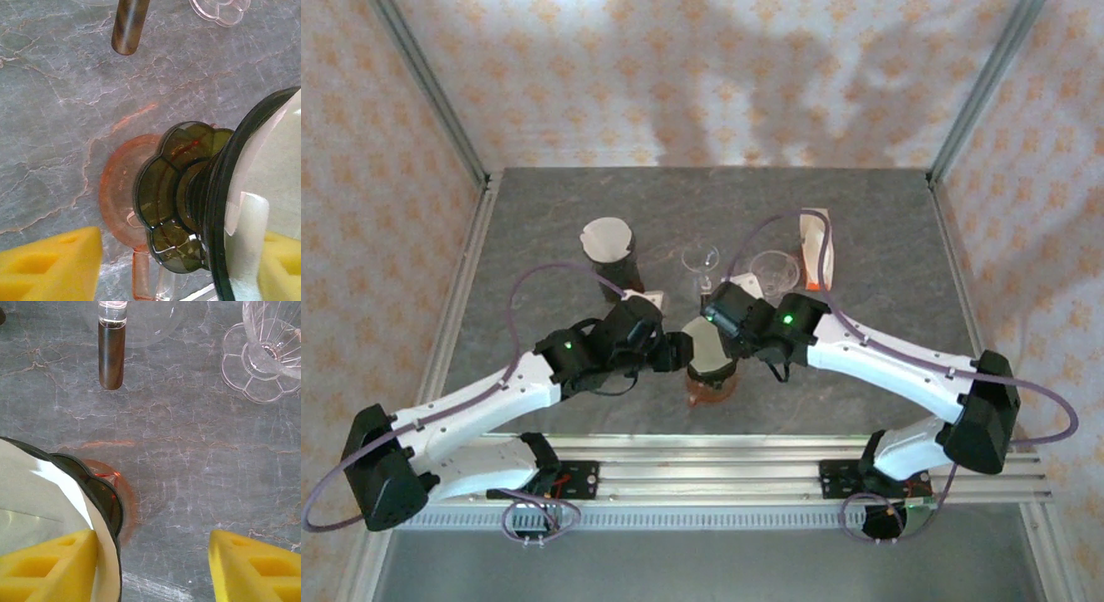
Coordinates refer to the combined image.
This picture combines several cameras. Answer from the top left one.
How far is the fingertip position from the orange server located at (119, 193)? 146 millimeters away.
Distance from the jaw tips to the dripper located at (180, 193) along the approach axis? 58 millimeters from the fingertips.
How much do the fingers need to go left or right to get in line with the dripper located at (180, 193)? Roughly 8 millimeters to the right for the dripper located at (180, 193).
